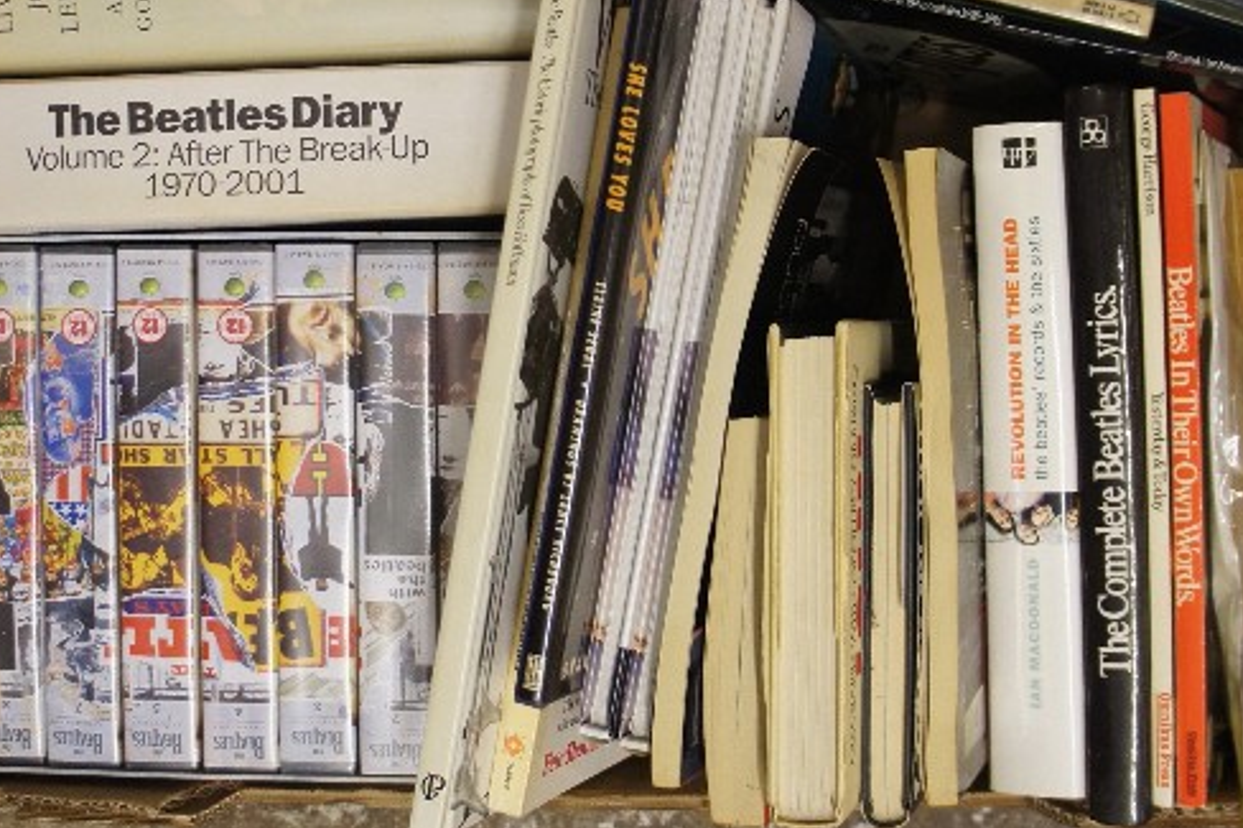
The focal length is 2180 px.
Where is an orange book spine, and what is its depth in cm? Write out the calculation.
Pixel: (1188, 442)
Endpoints: (1178, 95), (1193, 803)
Size in the image = sqrt((1193 - 1178)^2 + (803 - 95)^2) = 708 px
Physical size: about 24.9 cm
Depth = focal length * physical size / size in the image = 2180 * 24.9 / 708 = 76.7 cm
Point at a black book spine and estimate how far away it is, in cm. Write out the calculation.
Pixel: (1111, 447)
Endpoints: (1096, 85), (1122, 824)
Size in the image = sqrt((1122 - 1096)^2 + (824 - 85)^2) = 739 px
Physical size: about 25.8 cm
Depth = focal length * physical size / size in the image = 2180 * 25.8 / 739 = 76.1 cm
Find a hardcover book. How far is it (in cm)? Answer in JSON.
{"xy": [518, 391], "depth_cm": 74.4}
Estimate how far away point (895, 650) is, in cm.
76.2
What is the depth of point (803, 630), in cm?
76.2
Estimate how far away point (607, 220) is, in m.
0.762
